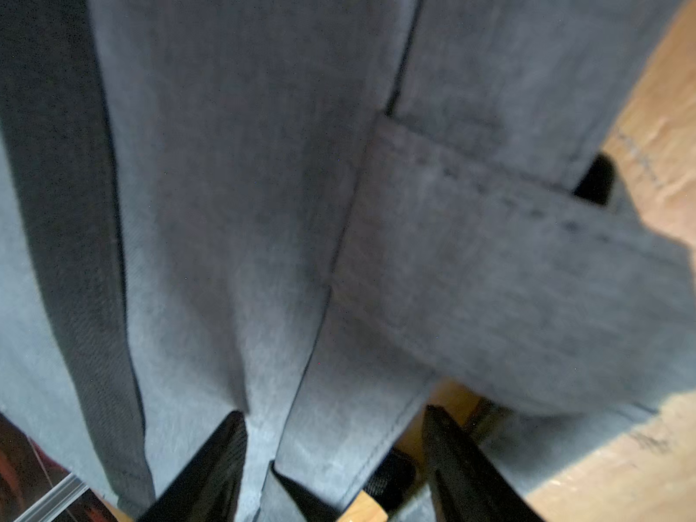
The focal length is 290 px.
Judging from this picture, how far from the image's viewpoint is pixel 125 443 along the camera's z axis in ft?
0.47

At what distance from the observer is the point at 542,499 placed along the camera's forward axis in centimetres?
11.5

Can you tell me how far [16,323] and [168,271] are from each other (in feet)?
0.30

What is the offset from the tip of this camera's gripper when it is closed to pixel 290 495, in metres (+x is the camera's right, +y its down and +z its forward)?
(-0.016, 0.039, 0.022)

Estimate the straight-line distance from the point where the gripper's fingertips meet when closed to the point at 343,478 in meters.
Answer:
0.02

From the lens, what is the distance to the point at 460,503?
68 millimetres

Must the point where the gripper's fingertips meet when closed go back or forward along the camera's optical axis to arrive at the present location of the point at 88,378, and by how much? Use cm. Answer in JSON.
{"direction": "forward", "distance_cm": 2.2}

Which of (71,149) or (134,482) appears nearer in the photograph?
(71,149)

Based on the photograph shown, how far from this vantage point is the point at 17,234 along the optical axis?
8.3cm

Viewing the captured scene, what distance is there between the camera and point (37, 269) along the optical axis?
0.09 metres

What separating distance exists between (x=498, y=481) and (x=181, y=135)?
9.7 cm

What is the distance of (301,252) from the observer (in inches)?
2.70

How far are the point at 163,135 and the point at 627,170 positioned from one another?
10.7cm

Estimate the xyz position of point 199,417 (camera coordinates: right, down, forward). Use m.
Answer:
(-0.060, 0.059, 0.114)

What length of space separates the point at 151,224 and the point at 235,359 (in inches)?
1.78

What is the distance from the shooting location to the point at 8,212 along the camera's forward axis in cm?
7.8

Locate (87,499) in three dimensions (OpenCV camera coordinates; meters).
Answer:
(-0.598, 0.510, 0.622)

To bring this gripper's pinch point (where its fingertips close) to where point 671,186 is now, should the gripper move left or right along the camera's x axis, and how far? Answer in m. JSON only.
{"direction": "right", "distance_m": 0.079}

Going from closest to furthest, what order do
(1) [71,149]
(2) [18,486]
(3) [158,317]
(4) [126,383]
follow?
(1) [71,149], (3) [158,317], (4) [126,383], (2) [18,486]

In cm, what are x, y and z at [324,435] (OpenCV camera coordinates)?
(-0.8, 5.3, 9.5)

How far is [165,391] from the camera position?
11.1 centimetres

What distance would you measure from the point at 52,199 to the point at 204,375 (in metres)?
0.07

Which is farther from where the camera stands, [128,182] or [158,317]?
[158,317]

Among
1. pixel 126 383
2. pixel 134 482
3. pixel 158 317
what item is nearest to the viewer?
pixel 158 317

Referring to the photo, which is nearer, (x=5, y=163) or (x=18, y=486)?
(x=5, y=163)

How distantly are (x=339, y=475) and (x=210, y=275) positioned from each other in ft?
0.26

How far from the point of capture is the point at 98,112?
6.2cm
